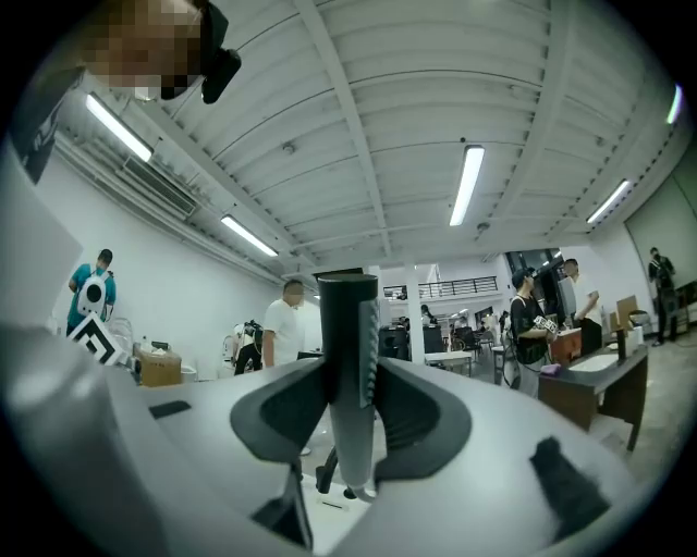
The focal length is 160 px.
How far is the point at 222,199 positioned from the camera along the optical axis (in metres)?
1.957

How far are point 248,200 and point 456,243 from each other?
381.7 cm

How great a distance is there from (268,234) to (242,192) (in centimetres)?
110.4

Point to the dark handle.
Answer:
[350,370]

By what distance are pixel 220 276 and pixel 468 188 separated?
4.521 meters

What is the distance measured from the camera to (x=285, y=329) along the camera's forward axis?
1.381m

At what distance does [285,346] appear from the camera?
1355mm

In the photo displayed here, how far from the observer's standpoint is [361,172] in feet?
5.777

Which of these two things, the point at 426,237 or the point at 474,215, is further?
the point at 426,237

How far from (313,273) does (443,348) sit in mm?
3345

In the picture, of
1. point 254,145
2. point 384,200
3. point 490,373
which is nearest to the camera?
point 254,145

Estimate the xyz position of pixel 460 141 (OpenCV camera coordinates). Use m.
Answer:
(1.118, -1.427, 1.245)

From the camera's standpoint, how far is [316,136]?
132.1cm

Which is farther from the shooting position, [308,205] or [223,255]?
[223,255]

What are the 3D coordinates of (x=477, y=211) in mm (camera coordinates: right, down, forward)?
(2024, -1082, 2204)

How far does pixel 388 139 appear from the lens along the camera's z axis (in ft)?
4.440

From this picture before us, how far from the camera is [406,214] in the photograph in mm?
2452

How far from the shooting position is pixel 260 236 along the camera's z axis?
294.9cm
